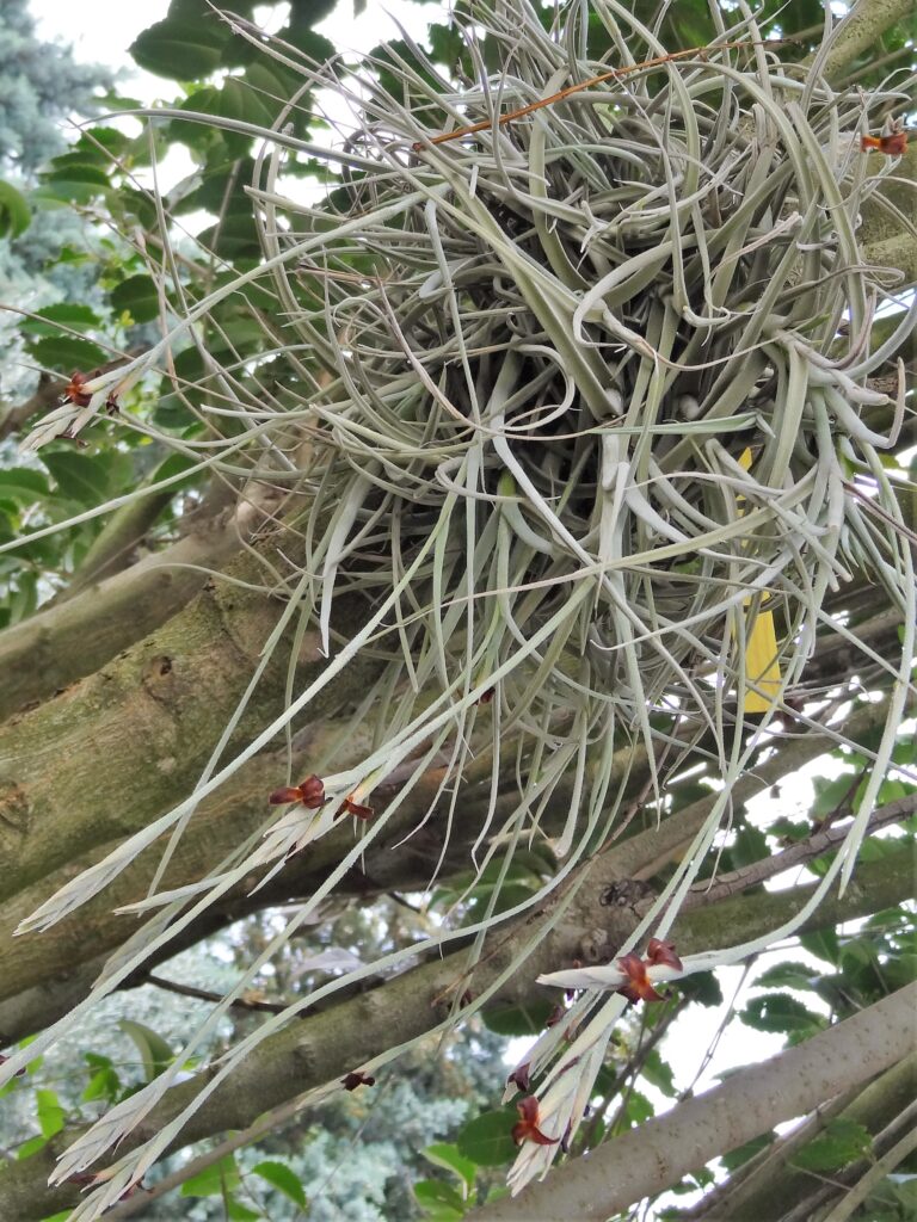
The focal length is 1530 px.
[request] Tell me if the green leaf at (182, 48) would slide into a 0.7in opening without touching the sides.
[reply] No.
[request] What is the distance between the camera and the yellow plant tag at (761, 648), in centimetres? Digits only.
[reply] 61.2
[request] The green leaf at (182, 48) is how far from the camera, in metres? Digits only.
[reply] 0.751
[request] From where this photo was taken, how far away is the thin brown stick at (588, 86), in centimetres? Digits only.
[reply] 51.9
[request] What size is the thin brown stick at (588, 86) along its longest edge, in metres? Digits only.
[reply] 0.131
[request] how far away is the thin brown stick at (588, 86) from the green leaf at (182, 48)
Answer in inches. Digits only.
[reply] 12.2
